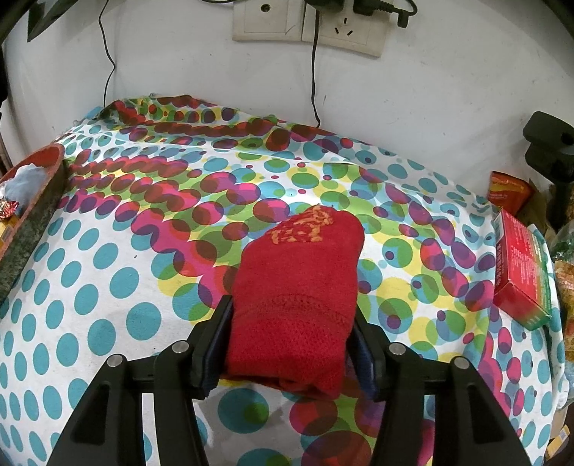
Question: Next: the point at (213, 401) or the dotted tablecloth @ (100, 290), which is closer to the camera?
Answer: The point at (213, 401)

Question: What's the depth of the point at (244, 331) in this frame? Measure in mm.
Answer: Roughly 80 millimetres

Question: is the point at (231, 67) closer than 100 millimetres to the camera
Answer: No

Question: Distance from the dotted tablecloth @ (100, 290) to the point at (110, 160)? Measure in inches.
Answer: Roughly 7.6 inches

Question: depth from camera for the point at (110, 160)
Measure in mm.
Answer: Roughly 224 millimetres

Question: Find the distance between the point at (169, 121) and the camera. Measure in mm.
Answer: Roughly 292 millimetres

